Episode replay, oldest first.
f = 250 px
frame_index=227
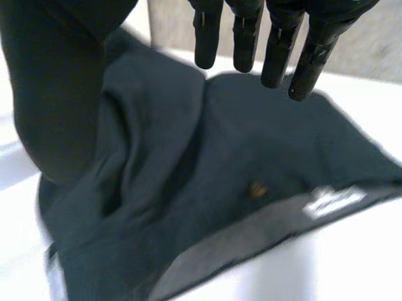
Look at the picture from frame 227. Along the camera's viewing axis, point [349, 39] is 634 mm out.
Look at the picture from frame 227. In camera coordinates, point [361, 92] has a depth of 587 mm.
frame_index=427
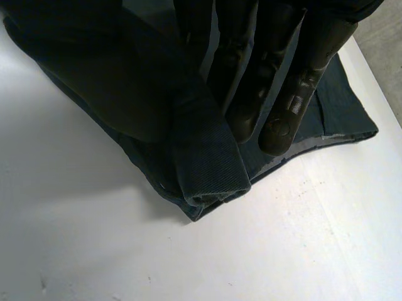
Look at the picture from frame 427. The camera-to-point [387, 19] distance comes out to 600 mm.
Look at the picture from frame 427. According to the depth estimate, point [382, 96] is 619 mm from the camera.
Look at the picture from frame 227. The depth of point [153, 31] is 986 mm.
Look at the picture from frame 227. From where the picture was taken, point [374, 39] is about 607 mm away.
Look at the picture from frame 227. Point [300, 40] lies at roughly 699 mm from the camera.
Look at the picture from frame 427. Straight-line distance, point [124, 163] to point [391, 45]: 740 mm.
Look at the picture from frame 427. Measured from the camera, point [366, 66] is 627 mm away.
